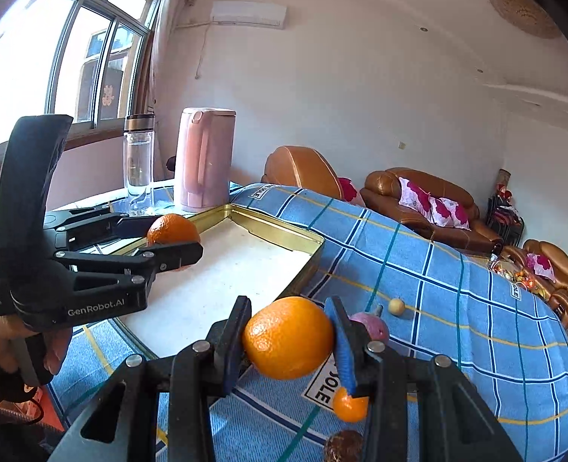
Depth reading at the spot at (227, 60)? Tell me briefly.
Roughly 191 cm from the viewpoint.

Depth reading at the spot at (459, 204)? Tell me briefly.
Roughly 238 cm from the viewpoint.

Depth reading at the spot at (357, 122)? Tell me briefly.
Roughly 236 cm from the viewpoint.

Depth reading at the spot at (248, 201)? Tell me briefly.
Roughly 52 cm from the viewpoint.

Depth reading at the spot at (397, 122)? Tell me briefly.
Roughly 238 cm from the viewpoint.

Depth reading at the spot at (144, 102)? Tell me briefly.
Roughly 168 cm from the viewpoint.

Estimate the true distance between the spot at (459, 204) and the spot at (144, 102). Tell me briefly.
Roughly 382 cm in a straight line.

